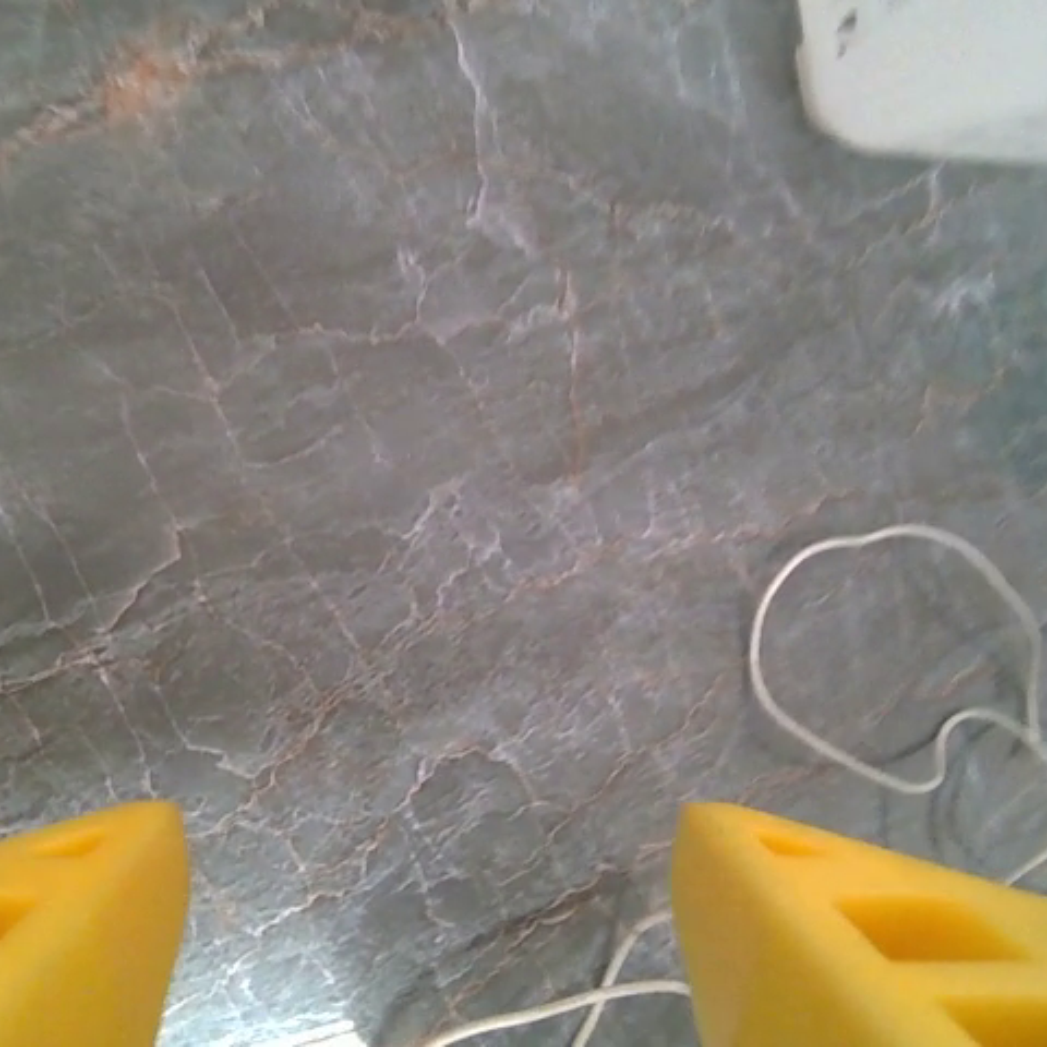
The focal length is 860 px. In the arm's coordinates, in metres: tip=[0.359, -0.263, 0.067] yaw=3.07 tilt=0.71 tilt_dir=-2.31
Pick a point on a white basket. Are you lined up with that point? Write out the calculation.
White basket: at (923, 77)
Where the gripper would land if lowered vertically: (282, 764)
Error right in the image ≈ 0.120 m
Error up in the image ≈ 0.128 m
Image right, in the arm's axes = (cos(yaw), sin(yaw)) = (cos(3.07), sin(3.07)) = (-0.997, 0.072)
Image up, in the arm's axes = (-sin(yaw), cos(yaw)) = (-0.072, -0.997)
Move = error right × image right + error up × image up = 0.120 × (-0.997, 0.072) + 0.128 × (-0.072, -0.997) = (-0.129, -0.119) m
Goal = tip + move = (0.359, -0.263) + (-0.129, -0.119) = (0.230, -0.382) m
Distance to move = √((-0.129)² + (-0.119)²) = 0.176 m
Lined up (within 0.02 m)? 0.176 ≥ 0.02, so no
